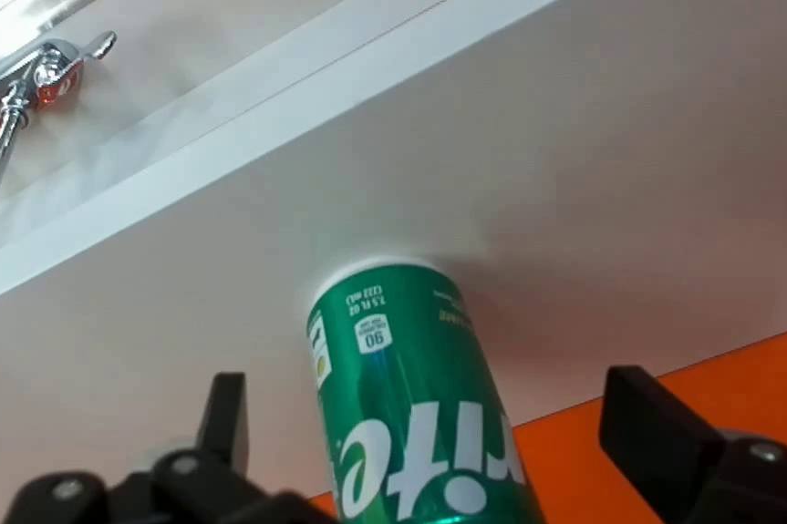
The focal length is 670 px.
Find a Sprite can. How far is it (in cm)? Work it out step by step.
Pixel: (422, 402)
Endpoints: (327, 448), (495, 386)
Apparent span = √((495 − 327)² + (448 − 386)²) = 179 px
Actual span ≈ 5.2 cm
Depth = focal length × actual span / apparent span = 670 × 5.2 / 179 = 19.5 cm
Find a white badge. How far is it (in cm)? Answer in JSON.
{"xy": [374, 333], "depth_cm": 19.9}
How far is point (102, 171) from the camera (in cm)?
70.2
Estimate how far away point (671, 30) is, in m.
0.173
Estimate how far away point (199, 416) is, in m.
0.275
